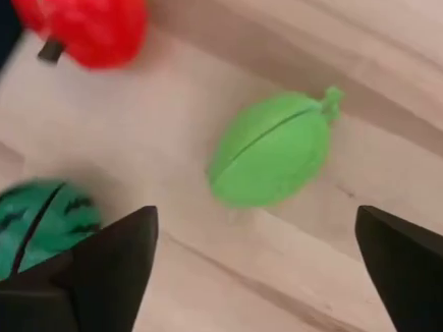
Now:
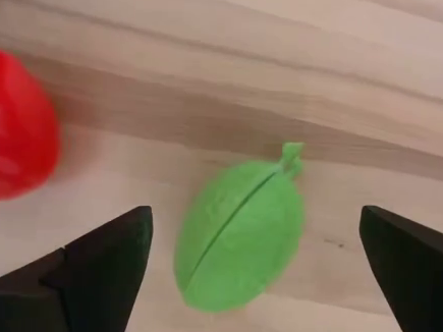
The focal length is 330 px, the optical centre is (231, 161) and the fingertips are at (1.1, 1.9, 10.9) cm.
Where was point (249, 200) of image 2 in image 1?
[285, 123]
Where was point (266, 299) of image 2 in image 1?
[273, 220]
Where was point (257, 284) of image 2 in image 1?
[270, 196]
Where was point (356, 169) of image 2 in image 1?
[385, 134]
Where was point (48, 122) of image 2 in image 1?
[140, 15]
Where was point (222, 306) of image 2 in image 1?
[240, 202]
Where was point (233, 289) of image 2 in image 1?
[251, 193]
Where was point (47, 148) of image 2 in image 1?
[135, 34]
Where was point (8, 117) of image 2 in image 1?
out of view
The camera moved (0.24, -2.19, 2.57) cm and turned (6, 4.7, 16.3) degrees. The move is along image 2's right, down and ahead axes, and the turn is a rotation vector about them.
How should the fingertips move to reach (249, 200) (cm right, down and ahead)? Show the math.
In image 1: (285, 123)
Lens distortion: small
With the camera's turn undone = (285, 123) rotated by (-6, -4.7, -16.3) degrees = (250, 148)
Shift in y = 148 - 200 = -52 px
Pixels from centre = 148 - 161 = -13 px
Depth = (focal length * move down - pixels from centre * move ahead) / shift = (330 * (-2.19) - (-13) * 2.57) / (-52) = (-722.7 - (-33.41)) / (-52) = -689.29 / (-52) = 13.3 cm
Right of the camera = (x - centre x) * depth / focal length = (249 - 231) * 13.3 / 330 = 0.7 cm
Down from the camera = (y - centre y) * depth / focal length = (200 - 161) * 13.3 / 330 = 1.6 cm
Offset = (right, down, depth) - fingertips = (0.7, 1.6, 13.3) - (1.1, 1.9, 10.9) = (-0.4, -0.3, 2.4) cm
Between the fingers? no
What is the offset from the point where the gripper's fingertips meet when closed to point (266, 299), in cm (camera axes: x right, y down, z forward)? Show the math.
In image 1: (273, 220)
Lens distortion: small
With the camera's turn undone = (273, 220) rotated by (-6, -4.7, -16.3) degrees = (267, 245)
Shift in y = 245 - 299 = -54 px
Pixels from centre = 245 - 161 = 84 px
Depth = (focal length * move down - pixels from centre * move ahead) / shift = (330 * (-2.19) - 84 * 2.57) / (-54) = (-722.7 - 215.88) / (-54) = -938.58 / (-54) = 17.4 cm
Right of the camera = (x - centre x) * depth / focal length = (266 - 231) * 17.4 / 330 = 1.8 cm
Down from the camera = (y - centre y) * depth / focal length = (299 - 161) * 17.4 / 330 = 7.3 cm
Offset = (right, down, depth) - fingertips = (1.8, 7.3, 17.4) - (1.1, 1.9, 10.9) = (0.7, 5.4, 6.5) cm
Between the fingers? no
